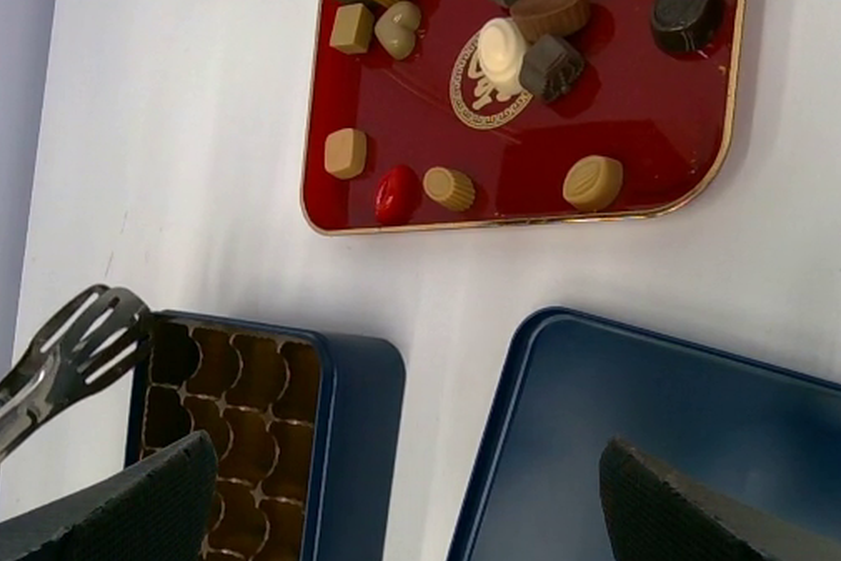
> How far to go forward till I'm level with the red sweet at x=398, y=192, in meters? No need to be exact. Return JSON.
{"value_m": 0.22}
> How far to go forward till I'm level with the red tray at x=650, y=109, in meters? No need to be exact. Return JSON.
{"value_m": 0.18}
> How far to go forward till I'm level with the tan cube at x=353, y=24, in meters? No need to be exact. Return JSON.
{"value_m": 0.30}
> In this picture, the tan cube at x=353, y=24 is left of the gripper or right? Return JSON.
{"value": "left"}
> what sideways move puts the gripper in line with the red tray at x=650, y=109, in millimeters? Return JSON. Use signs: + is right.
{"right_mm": 102}
